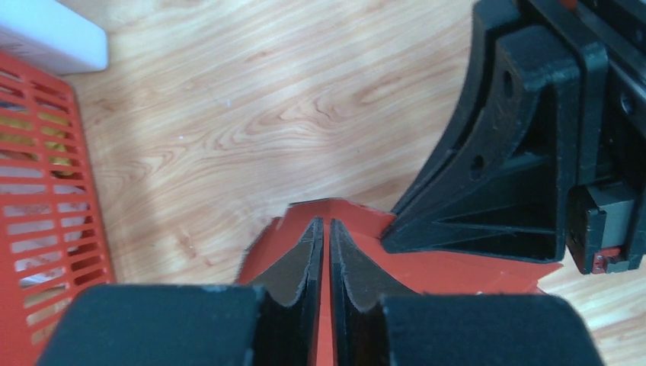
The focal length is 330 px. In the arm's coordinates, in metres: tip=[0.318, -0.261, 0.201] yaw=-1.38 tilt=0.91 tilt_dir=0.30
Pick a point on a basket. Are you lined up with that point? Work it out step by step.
Basket: pixel (55, 259)
Where the gripper would land if lowered straight down: (350, 205)
Offset right in the image ≈ -0.261 m
Offset up in the image ≈ -0.051 m
Image right, in the arm's axes = (cos(yaw), sin(yaw)) = (cos(-1.38), sin(-1.38)) = (0.190, -0.982)
Image up, in the arm's axes = (-sin(yaw), cos(yaw)) = (0.982, 0.190)
Move = offset right × image right + offset up × image up = -0.261 × (0.190, -0.982) + (-0.051) × (0.982, 0.190) = (-0.100, 0.247) m
New position = tip + move = (0.318, -0.261) + (-0.100, 0.247) = (0.218, -0.014) m
Length of the move = √((-0.100)² + 0.247²) = 0.266 m
Lined up (within 0.02 m)? 0.266 ≥ 0.02, so no
